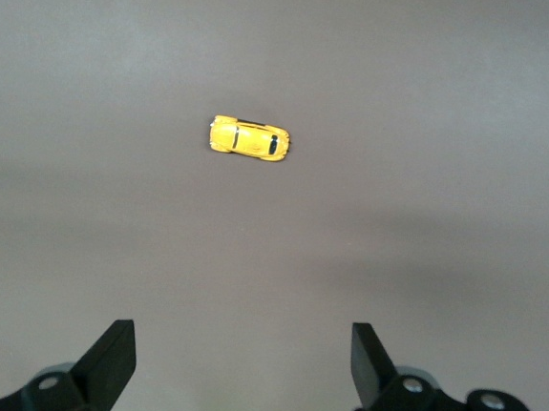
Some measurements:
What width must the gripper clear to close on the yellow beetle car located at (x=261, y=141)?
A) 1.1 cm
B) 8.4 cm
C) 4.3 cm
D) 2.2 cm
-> C
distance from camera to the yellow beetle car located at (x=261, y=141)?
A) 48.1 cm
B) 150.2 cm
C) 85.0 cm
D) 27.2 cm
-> A
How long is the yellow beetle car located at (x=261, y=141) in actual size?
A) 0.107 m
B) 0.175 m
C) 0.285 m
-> A
